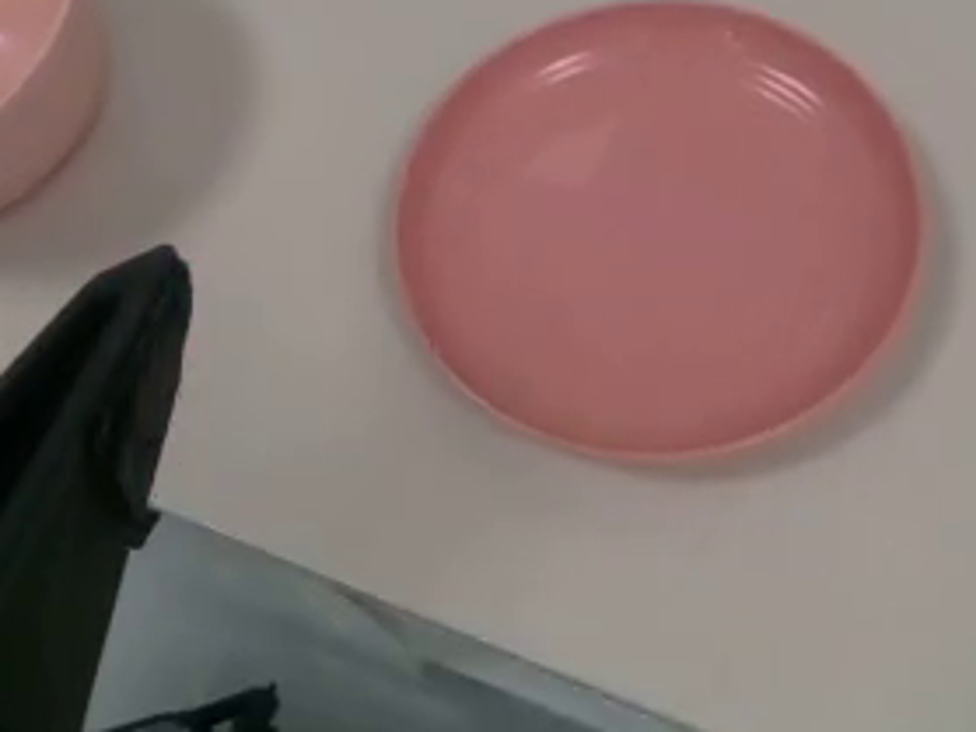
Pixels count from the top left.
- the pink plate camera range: 0.391 m
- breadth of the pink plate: 0.169 m
